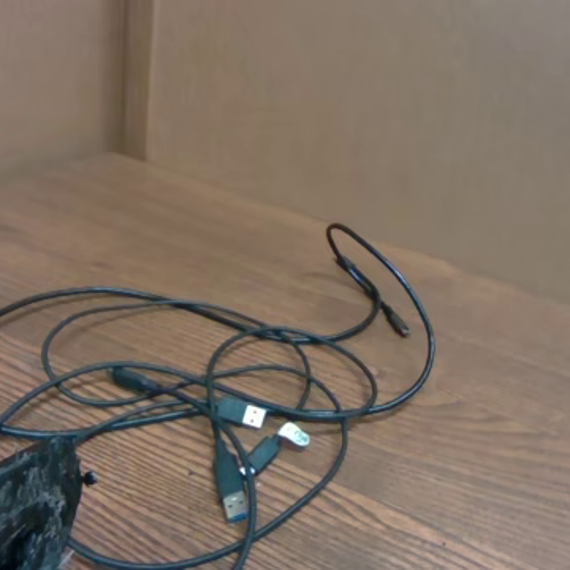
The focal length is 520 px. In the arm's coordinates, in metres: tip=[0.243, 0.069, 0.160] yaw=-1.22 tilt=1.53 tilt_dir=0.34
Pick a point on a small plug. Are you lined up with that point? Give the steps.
Small plug: at (238, 412)
Spot straight below the gripper: below the picture
Gap right in the picture ~ -0.030 m
Gap up in the picture ~ 0.183 m
Picture right, in the arm's axes = (cos(yaw), sin(yaw)) = (cos(-1.22), sin(-1.22)) = (0.344, -0.939)
Picture up, in the arm's axes = (-sin(yaw), cos(yaw)) = (0.939, 0.344)
Move = gap right * picture right + gap up * picture up = -0.030 * (0.344, -0.939) + 0.183 * (0.939, 0.344) = (0.162, 0.091) m
New position = tip + move = (0.243, 0.069) + (0.162, 0.091) = (0.405, 0.160) m
Length of the move = sqrt(0.162**2 + 0.091**2) = 0.186 m
Lined up (within 0.02 m)? 0.186 >= 0.02, so no
